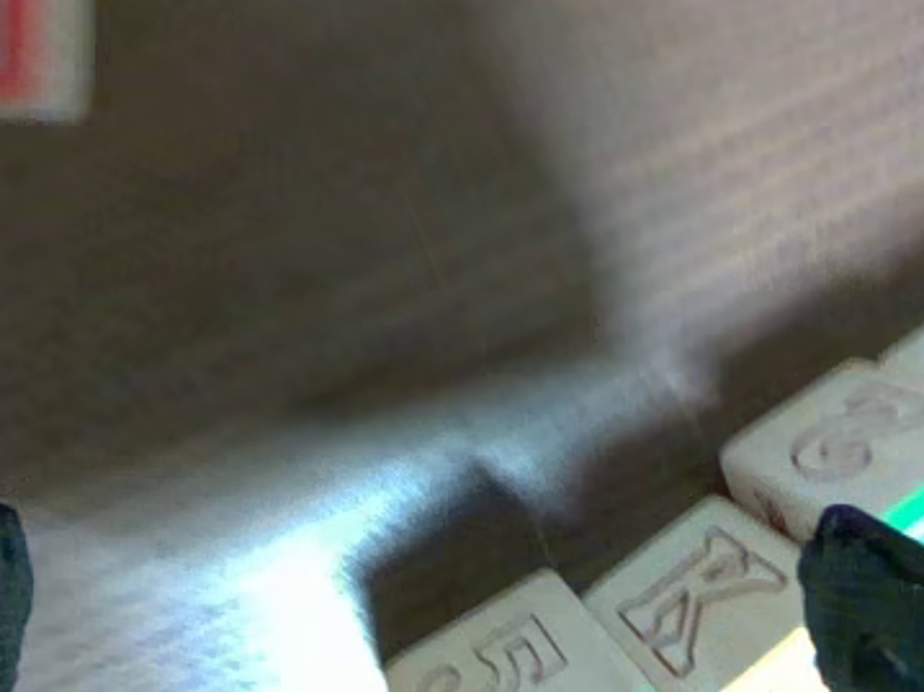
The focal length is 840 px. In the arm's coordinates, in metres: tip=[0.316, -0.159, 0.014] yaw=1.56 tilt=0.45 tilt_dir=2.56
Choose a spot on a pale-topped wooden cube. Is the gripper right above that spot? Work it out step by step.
Pale-topped wooden cube: at (698, 605)
Going straight down, the gripper lands at: (361, 487)
Offset right in the picture ~ 0.043 m
Offset up in the picture ~ -0.014 m
Picture right, in the arm's axes = (cos(yaw), sin(yaw)) = (cos(1.56), sin(1.56)) = (0.011, 1.000)
Picture up, in the arm's axes = (-sin(yaw), cos(yaw)) = (-1.000, 0.011)
Move = offset right * picture right + offset up * picture up = 0.043 * (0.011, 1.000) + (-0.014) * (-1.000, 0.011) = (0.014, 0.043) m
Goal = tip + move = (0.316, -0.159) + (0.014, 0.043) = (0.330, -0.116) m
Distance to move = sqrt(0.014**2 + 0.043**2) = 0.045 m
Lined up (within 0.02 m)? 0.045 >= 0.02, so no
